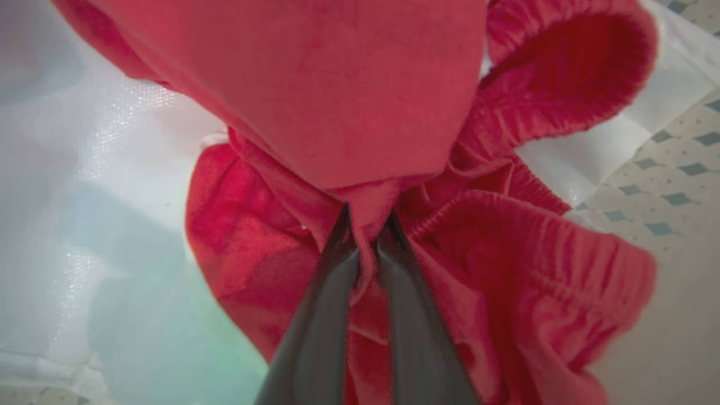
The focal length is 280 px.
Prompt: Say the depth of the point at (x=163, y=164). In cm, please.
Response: The point at (x=163, y=164) sits about 11.0 cm away.

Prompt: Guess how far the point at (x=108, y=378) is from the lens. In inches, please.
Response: The depth is 4.1 in.

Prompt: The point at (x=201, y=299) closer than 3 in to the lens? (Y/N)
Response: N

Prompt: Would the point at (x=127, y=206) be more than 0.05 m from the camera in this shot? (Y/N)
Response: Y

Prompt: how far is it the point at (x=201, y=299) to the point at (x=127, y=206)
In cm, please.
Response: It's about 4.8 cm.

